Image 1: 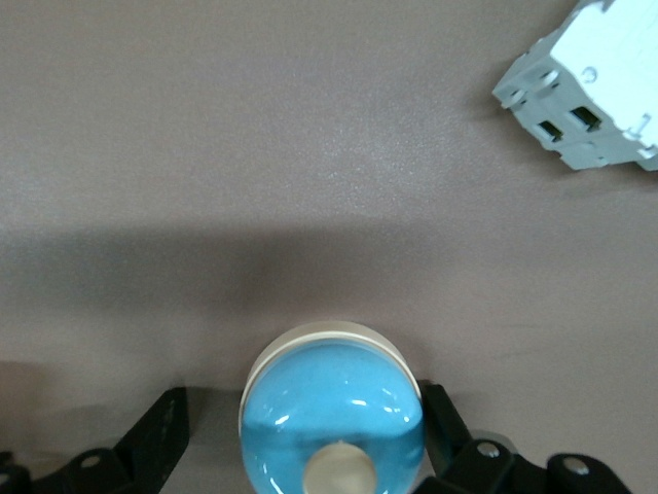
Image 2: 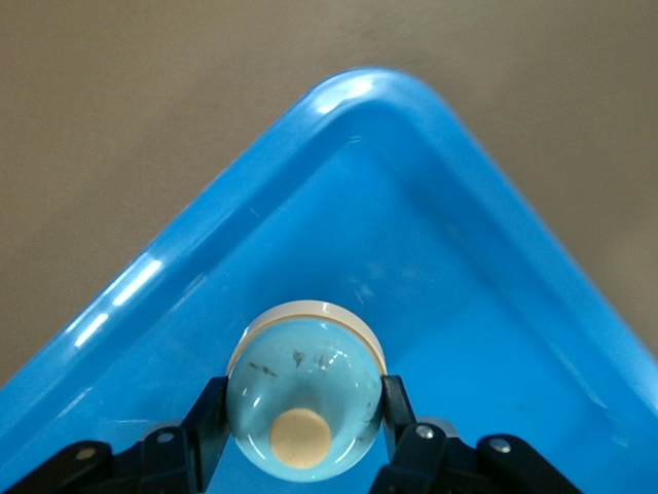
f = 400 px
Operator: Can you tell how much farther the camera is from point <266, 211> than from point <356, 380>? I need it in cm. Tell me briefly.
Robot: It's 4.6 cm farther away.
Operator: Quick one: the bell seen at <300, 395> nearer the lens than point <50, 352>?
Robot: Yep.
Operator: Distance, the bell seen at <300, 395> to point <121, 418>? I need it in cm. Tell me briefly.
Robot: 12.1 cm
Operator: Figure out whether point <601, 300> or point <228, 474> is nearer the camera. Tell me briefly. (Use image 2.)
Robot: The closer one is point <601, 300>.
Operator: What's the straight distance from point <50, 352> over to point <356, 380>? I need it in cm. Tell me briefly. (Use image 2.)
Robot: 11.9 cm or so.
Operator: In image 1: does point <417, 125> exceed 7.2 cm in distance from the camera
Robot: Yep.
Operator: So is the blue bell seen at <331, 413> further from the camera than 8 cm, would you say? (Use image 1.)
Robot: Yep.
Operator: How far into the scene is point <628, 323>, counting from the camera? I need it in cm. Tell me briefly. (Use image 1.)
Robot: Maybe 14.7 cm.
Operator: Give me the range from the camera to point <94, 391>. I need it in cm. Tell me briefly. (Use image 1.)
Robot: The depth is 13.9 cm.
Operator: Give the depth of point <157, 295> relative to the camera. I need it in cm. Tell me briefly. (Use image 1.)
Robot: Point <157, 295> sits about 13.7 cm away.
